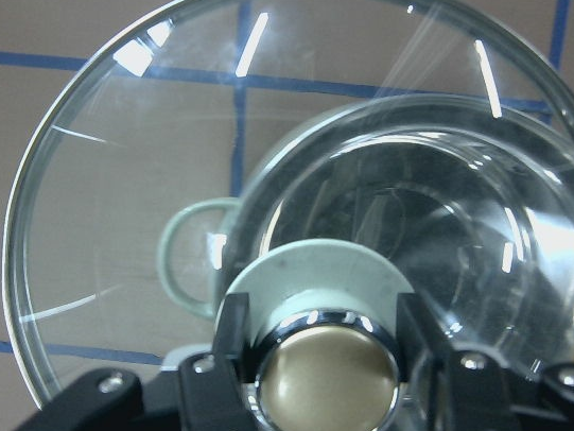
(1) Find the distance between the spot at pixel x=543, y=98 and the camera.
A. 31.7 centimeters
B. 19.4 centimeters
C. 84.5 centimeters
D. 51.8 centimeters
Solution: B. 19.4 centimeters
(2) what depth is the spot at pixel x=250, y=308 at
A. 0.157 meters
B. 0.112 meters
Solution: A. 0.157 meters
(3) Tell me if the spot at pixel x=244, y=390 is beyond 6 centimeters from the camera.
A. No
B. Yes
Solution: B. Yes
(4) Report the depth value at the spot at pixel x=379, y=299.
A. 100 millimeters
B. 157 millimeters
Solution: B. 157 millimeters
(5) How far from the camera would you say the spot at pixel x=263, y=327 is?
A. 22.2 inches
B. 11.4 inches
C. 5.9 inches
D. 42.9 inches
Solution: C. 5.9 inches
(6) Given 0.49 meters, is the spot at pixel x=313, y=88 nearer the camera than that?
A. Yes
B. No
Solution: A. Yes
